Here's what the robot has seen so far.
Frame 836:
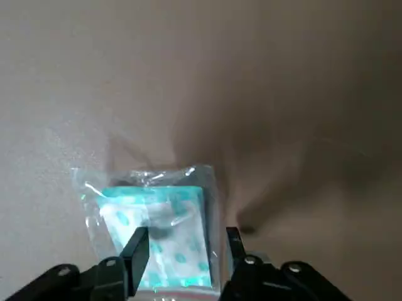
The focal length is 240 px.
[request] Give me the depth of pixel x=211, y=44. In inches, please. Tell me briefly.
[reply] I'd estimate 4.7 inches.
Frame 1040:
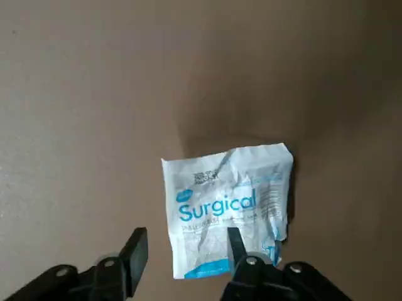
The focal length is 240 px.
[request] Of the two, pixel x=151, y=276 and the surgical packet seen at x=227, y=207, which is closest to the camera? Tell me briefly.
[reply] It's the surgical packet seen at x=227, y=207.
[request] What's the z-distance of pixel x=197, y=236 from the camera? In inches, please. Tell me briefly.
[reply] Its depth is about 6.6 inches.
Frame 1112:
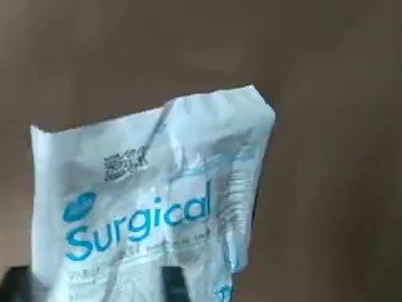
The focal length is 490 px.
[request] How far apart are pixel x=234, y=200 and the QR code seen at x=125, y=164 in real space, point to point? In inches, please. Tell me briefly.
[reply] It comes to 1.5 inches.
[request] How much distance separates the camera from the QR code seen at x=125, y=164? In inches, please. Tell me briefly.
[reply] The QR code seen at x=125, y=164 sits about 5.0 inches away.
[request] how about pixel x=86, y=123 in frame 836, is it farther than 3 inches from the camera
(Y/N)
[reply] Y
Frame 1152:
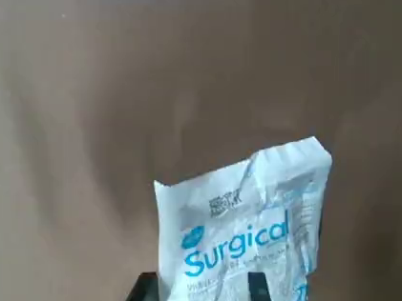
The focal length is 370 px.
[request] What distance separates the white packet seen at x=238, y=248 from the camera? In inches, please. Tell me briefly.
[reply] Around 6.2 inches.
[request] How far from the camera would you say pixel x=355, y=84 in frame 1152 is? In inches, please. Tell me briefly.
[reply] Around 7.6 inches.
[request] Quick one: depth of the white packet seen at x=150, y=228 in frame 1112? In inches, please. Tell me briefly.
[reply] The white packet seen at x=150, y=228 in frame 1112 sits about 5.5 inches away.
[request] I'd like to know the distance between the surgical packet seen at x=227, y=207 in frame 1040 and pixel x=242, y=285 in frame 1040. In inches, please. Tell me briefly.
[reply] Close to 3.2 inches.
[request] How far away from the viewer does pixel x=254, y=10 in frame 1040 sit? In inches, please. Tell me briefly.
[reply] Depth: 5.8 inches.
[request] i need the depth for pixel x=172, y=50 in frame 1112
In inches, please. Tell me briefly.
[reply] 6.7 inches.
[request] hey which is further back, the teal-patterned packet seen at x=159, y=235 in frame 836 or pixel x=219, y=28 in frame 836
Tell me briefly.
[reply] It's the teal-patterned packet seen at x=159, y=235 in frame 836.
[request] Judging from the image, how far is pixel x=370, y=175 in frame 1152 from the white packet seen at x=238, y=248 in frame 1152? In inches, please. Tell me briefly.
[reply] I'd say 4.6 inches.
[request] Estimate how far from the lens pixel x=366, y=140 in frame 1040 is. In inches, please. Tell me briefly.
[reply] Close to 7.6 inches.
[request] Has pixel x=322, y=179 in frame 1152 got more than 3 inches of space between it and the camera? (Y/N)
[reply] Y
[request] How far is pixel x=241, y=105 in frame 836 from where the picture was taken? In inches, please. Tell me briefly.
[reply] The camera is 5.1 inches from pixel x=241, y=105 in frame 836.
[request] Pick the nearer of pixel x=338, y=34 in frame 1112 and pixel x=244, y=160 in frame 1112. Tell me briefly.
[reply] Pixel x=244, y=160 in frame 1112 is closest.
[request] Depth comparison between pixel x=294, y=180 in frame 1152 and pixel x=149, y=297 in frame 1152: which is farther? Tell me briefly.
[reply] Pixel x=294, y=180 in frame 1152 sits farther back.
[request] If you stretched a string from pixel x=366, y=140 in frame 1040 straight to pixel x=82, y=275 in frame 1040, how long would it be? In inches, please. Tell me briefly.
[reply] Just about 8.4 inches.
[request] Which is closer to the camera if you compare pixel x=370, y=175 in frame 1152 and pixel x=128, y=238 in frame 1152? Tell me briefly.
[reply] Pixel x=128, y=238 in frame 1152 is in front.
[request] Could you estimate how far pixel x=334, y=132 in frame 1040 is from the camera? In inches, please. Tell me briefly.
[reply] Depth: 7.3 inches.
